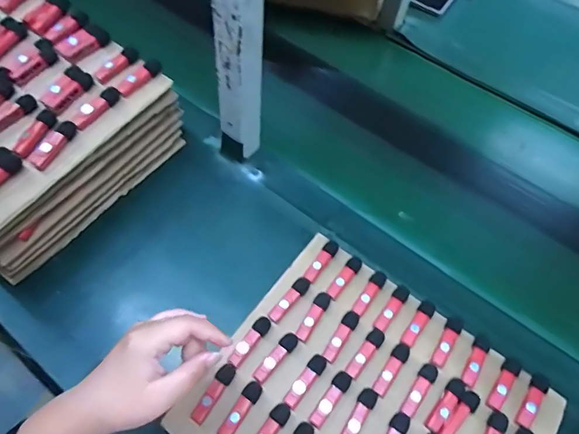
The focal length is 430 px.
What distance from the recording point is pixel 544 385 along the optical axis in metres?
0.498

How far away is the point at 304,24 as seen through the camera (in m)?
0.899

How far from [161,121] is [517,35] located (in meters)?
0.830

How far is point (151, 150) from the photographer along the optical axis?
0.618 m

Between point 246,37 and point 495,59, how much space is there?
27.27 inches

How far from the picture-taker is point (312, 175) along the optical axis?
638 mm

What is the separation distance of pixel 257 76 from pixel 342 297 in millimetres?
300

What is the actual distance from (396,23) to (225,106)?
18.36 inches

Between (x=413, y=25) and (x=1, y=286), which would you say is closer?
(x=1, y=286)

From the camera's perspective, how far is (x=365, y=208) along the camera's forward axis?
63.0 cm

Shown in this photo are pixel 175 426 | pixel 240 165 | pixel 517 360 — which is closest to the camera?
pixel 175 426

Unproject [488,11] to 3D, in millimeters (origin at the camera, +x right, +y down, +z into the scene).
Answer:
(440, -455, 964)

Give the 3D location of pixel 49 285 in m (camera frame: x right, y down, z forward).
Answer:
(-0.312, 0.089, 0.565)

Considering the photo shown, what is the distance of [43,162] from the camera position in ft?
1.638

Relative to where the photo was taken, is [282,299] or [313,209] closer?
[282,299]

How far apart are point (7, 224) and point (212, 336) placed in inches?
11.20

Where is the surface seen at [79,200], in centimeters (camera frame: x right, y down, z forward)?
(-26.9, -2.1, 55.8)

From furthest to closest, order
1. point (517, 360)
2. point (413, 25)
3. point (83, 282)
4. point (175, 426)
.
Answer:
point (413, 25) → point (83, 282) → point (517, 360) → point (175, 426)

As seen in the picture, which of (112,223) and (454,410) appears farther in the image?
(112,223)

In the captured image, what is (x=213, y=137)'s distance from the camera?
688mm

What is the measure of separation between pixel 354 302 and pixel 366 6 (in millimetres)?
587

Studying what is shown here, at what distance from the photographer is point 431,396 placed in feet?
1.600

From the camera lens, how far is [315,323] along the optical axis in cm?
52.7
